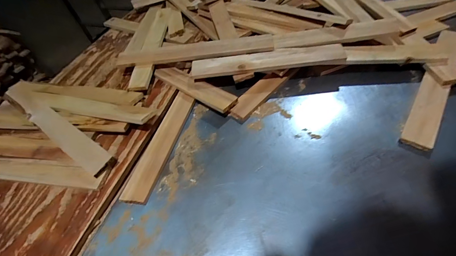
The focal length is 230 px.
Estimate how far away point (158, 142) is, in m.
0.584
